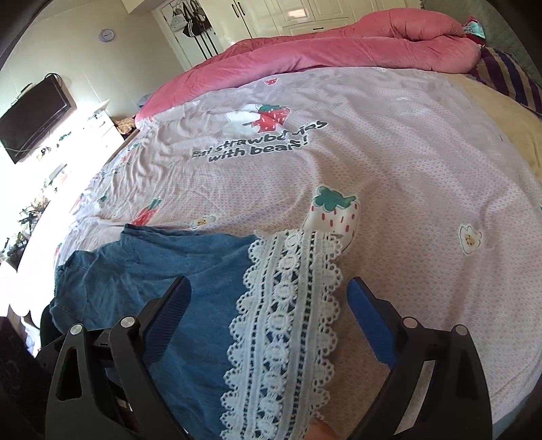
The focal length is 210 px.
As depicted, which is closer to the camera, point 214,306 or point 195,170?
point 214,306

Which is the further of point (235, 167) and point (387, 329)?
point (235, 167)

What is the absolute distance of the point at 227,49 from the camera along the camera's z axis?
1.098 metres

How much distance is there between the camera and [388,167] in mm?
187

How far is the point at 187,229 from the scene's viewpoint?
23.5cm

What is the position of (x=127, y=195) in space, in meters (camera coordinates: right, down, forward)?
(-0.331, -0.065, 0.401)

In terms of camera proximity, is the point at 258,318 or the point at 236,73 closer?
the point at 258,318

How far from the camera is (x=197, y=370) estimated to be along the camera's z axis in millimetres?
127

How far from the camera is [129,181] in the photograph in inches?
17.28

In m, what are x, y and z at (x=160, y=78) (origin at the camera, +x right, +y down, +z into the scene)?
(-1.564, -2.069, 2.134)

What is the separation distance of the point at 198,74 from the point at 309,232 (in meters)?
0.858

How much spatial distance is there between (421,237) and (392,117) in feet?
0.640

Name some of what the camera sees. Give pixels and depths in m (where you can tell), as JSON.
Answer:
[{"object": "TV", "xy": [34, 118]}, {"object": "lace hem", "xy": [287, 321]}, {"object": "denim", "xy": [163, 257], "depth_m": 0.211}, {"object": "rolled pink quilt", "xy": [338, 44]}]

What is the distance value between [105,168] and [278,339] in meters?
0.967

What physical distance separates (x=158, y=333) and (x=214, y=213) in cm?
18.5

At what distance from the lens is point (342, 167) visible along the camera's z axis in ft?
0.676

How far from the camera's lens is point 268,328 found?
11.6 cm

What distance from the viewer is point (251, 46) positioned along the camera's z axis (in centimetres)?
104.7
